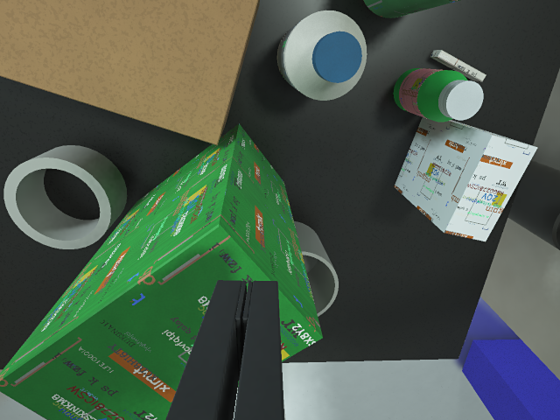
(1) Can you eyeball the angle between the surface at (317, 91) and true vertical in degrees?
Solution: 34 deg
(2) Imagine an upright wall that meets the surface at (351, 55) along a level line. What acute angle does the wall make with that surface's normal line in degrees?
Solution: 0 deg
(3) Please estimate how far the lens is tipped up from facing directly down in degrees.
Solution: 24 deg
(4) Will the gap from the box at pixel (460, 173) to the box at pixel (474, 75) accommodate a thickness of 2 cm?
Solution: yes
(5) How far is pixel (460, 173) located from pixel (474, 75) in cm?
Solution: 12 cm
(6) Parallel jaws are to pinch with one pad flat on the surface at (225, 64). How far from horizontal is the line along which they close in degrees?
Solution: 90 deg
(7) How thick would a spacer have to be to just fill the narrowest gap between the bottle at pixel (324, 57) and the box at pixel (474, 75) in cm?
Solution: 9 cm
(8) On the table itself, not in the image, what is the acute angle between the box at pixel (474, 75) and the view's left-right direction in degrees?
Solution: 24 deg
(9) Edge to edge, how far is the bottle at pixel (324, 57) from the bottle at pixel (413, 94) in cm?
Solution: 6 cm
